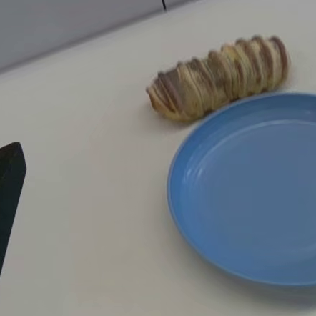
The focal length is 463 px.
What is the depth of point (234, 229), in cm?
39.3
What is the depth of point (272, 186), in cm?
41.0
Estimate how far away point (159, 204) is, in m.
0.433
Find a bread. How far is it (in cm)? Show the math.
Location: (219, 78)
Edges: (151, 106), (288, 52)
Span in the image = sqrt((288 - 151)^2 + (106 - 52)^2) = 147 px
True span: about 15.1 cm
Distance from the camera = focal length * true span / span in the image = 463 * 15.1 / 147 = 47.6 cm
